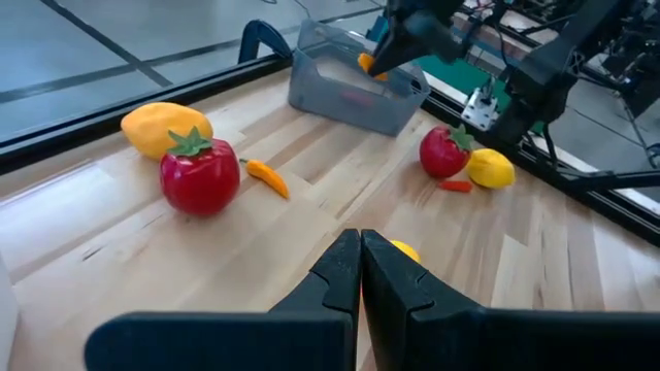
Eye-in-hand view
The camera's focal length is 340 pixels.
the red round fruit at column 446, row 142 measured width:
0.063 meters.
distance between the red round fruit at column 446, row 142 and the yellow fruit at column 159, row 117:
0.331 meters.
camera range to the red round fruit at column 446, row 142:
0.433 meters.
